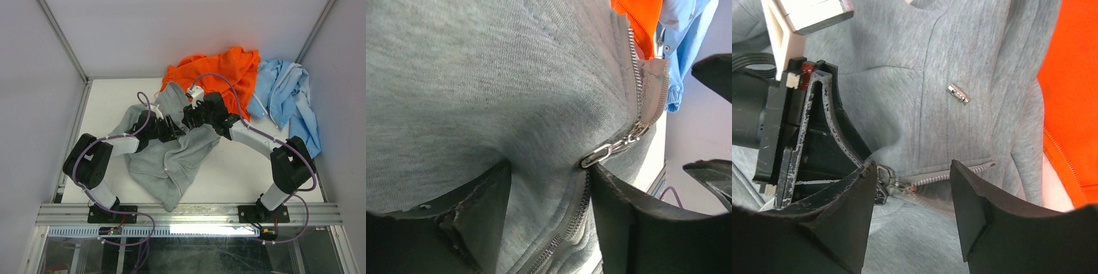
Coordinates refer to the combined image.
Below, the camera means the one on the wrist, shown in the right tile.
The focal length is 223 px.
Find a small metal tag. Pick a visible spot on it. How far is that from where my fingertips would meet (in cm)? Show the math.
Where the fingertips would meet: pixel (913, 164), depth ≈ 14.9 cm
Small metal tag: pixel (958, 94), depth ≈ 20.0 cm
Ahead = object depth - fingertip depth = 20.0 - 14.9 = 5.1 cm
Right of the fingertips ≈ 4.0 cm
Down from the fingertips ≈ -5.7 cm
Total distance = √(ahead² + right² + down²) = √(5.1² + 4.0² + (-5.7)²) = 8.6 cm
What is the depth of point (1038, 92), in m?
0.21
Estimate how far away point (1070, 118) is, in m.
0.25
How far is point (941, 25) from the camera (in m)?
0.21
